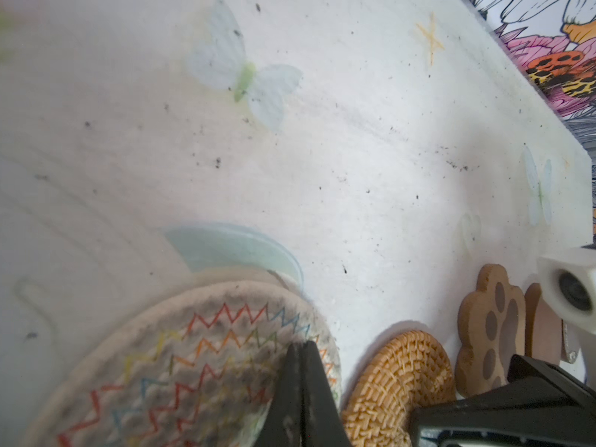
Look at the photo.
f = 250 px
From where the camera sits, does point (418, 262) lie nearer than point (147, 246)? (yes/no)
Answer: no
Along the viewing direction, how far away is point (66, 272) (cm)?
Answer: about 6.8 centimeters
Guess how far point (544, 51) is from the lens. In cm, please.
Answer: about 29.2 centimeters
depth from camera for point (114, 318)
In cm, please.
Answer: about 7.4 centimeters
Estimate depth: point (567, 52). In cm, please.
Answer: about 29.0 centimeters
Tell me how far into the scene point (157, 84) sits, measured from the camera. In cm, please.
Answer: about 8.0 centimeters
